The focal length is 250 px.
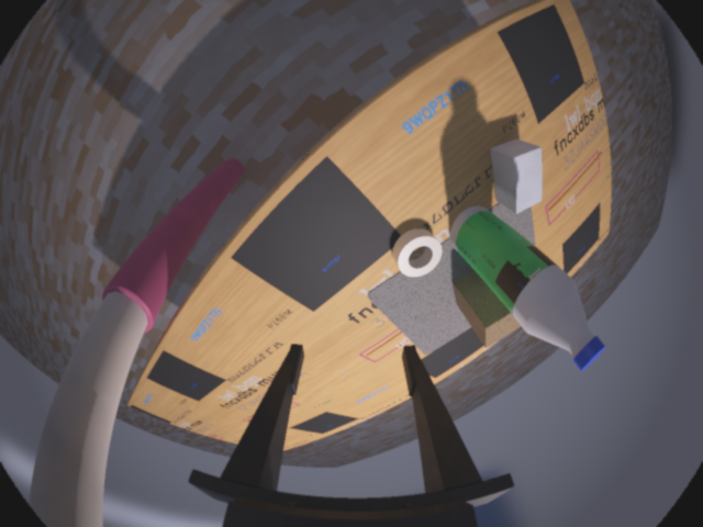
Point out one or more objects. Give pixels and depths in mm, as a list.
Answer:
- bottle [526, 282]: 183 mm
- box [483, 309]: 292 mm
- block [517, 175]: 218 mm

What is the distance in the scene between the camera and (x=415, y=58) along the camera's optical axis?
2.350 ft

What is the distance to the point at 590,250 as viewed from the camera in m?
0.418

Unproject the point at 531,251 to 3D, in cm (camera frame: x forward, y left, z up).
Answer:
(19.6, -17.1, 1.1)

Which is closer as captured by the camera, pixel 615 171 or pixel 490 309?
pixel 490 309

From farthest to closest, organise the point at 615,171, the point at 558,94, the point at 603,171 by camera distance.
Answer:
1. the point at 615,171
2. the point at 603,171
3. the point at 558,94

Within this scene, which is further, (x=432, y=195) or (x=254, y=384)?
(x=254, y=384)

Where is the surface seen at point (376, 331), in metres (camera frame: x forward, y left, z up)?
(0.381, -0.039, -0.105)

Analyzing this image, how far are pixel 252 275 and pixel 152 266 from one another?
6.77 inches

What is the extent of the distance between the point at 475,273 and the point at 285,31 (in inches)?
37.59

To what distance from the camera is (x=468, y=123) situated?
0.723 ft

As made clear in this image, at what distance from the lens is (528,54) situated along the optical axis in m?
0.170

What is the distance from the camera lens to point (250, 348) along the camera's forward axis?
13.86 inches

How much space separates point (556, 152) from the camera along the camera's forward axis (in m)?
0.254

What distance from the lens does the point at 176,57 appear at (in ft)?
1.732

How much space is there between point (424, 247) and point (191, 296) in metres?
0.306

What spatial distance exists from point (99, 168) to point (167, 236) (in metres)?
0.939

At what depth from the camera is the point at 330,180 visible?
0.234 meters
